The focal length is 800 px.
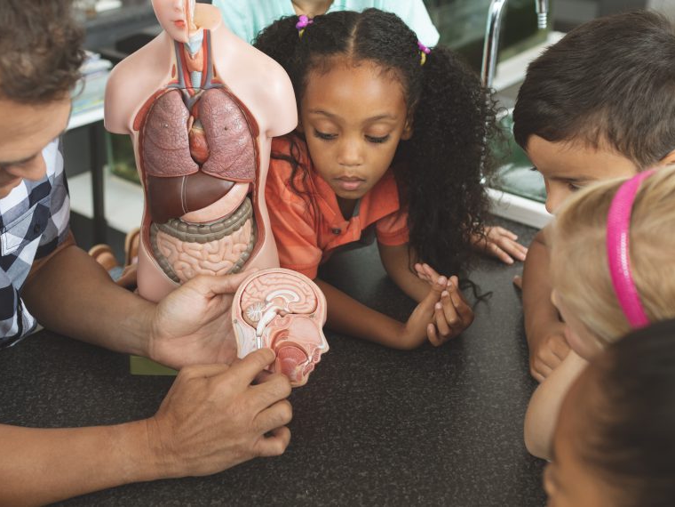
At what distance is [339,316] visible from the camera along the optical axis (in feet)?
3.81

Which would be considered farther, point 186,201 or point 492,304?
point 492,304

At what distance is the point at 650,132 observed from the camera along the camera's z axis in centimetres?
111

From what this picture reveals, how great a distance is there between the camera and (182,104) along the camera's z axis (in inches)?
35.9

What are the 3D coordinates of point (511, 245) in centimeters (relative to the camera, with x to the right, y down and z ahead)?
(29, -1, 138)

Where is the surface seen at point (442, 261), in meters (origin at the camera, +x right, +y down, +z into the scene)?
(0.17, 0.01, 1.29)

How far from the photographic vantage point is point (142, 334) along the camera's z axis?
1072 millimetres

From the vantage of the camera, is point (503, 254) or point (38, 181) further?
point (503, 254)

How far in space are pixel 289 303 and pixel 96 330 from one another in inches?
12.0

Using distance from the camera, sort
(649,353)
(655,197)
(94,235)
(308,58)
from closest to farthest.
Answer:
(649,353), (655,197), (308,58), (94,235)

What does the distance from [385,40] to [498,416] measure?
1.71ft

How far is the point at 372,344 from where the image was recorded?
115 centimetres

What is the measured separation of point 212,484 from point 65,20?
0.53 metres

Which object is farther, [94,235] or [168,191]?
[94,235]

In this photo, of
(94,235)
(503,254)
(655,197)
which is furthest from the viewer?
(94,235)

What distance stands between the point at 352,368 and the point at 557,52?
54cm

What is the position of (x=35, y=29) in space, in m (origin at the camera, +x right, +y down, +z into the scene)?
(-0.30, -0.22, 0.78)

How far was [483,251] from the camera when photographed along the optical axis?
138cm

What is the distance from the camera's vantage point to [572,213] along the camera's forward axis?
833 mm

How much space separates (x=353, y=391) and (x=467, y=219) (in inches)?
14.4

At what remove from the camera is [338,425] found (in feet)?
3.25

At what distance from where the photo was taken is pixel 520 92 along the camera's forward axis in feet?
3.96

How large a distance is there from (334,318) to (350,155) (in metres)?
0.24
